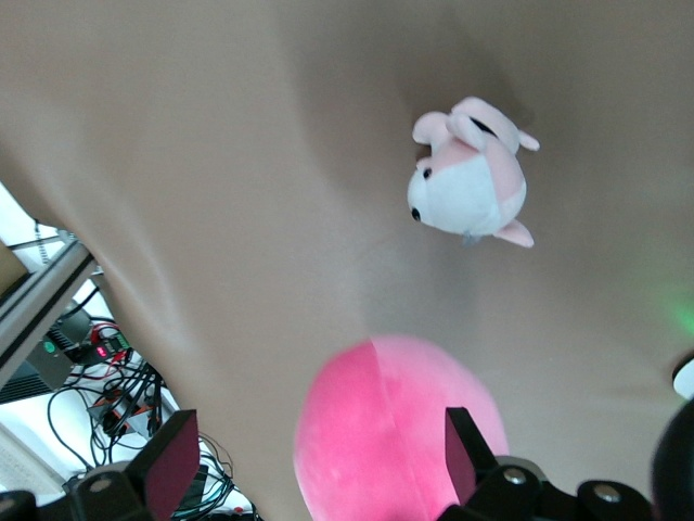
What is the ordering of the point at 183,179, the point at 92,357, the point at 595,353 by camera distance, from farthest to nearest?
the point at 595,353, the point at 92,357, the point at 183,179

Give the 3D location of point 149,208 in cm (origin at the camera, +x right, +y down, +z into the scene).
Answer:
(-27.0, -7.2, 56.2)

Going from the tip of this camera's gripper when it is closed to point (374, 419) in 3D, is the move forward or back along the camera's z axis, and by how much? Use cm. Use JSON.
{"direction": "forward", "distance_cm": 6.5}

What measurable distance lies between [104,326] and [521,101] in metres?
0.696

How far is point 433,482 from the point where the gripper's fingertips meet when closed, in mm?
88

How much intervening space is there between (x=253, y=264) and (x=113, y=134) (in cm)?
24.3

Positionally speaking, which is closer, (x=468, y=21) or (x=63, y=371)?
(x=468, y=21)

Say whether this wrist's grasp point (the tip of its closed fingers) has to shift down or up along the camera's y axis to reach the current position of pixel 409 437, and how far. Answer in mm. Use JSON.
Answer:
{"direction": "down", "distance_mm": 34}

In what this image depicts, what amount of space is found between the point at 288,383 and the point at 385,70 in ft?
1.810

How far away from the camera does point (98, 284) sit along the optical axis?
2.042 feet

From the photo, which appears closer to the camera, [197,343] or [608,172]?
[608,172]

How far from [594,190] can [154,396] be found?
80.1 cm

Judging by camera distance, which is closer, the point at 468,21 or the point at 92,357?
the point at 468,21

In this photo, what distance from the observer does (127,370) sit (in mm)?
735

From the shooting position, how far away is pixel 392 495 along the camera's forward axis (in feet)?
0.680

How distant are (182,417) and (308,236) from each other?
46.6 cm

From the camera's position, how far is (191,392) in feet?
2.534

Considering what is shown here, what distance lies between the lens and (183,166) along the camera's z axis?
1.743ft

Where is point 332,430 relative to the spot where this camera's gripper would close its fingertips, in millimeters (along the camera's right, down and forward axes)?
(1, 33, 67)

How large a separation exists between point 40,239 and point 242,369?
367mm

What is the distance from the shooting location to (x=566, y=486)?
1041 mm

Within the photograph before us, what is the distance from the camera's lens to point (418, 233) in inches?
23.65

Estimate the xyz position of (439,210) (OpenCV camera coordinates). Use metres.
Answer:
(0.089, -0.051, 0.413)

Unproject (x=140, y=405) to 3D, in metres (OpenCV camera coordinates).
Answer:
(-0.387, 0.265, 0.771)

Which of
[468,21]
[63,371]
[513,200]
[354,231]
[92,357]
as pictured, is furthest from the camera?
[92,357]

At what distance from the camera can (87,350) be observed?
678mm

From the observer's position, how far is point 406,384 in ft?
0.799
